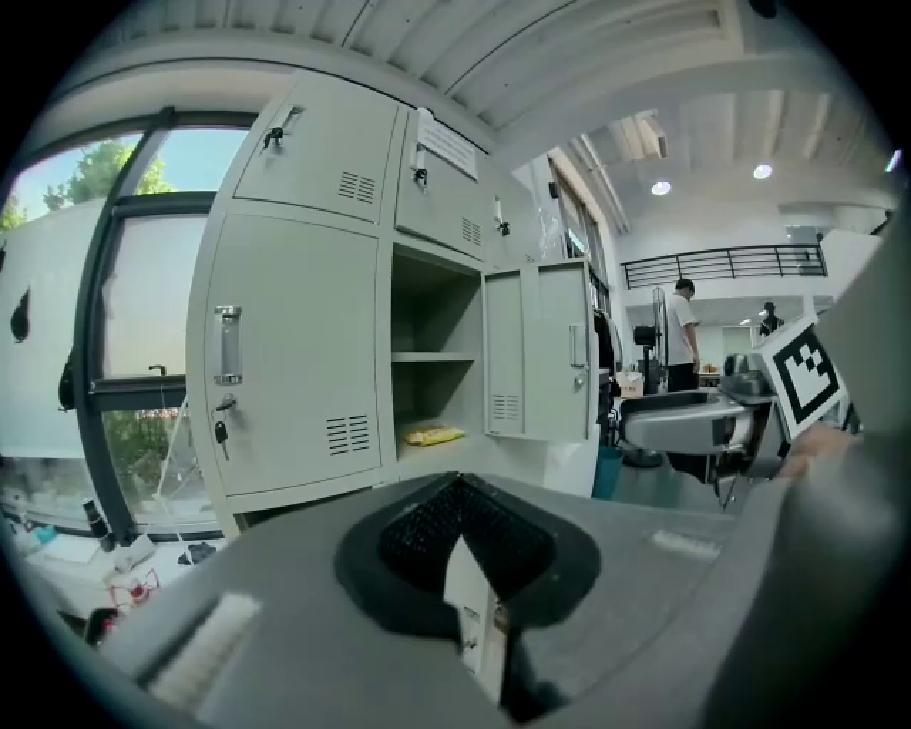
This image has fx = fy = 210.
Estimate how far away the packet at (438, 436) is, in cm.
50.0
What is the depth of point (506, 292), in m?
0.503
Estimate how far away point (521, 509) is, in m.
0.069
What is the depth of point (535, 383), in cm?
47.7
